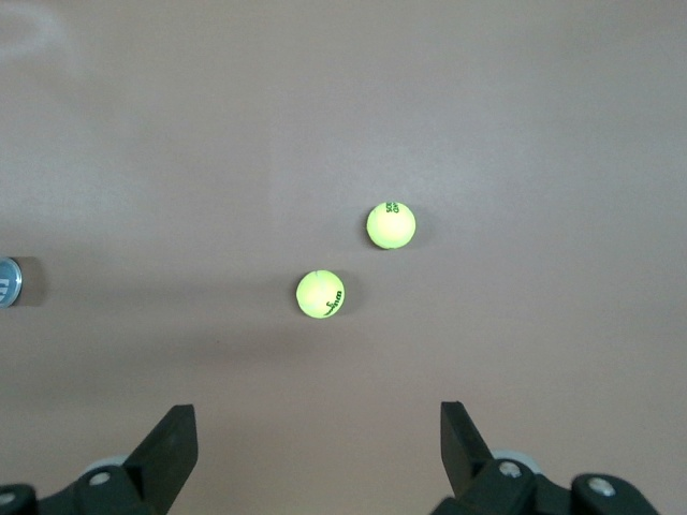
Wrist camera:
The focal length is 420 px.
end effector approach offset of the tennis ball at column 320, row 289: 0.405 m
